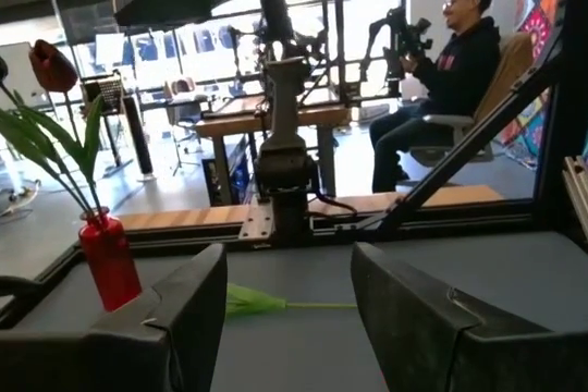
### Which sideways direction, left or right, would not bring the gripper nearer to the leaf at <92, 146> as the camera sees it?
right

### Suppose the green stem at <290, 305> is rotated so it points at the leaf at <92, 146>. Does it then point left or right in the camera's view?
left

